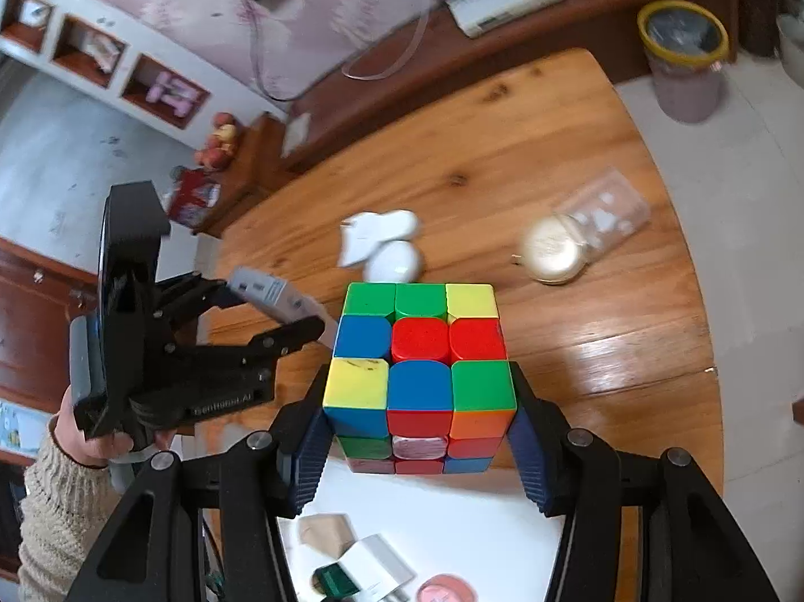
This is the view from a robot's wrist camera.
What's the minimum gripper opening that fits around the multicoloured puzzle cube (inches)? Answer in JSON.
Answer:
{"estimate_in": 2.1}
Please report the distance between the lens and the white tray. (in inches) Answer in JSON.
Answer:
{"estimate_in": 8.6}
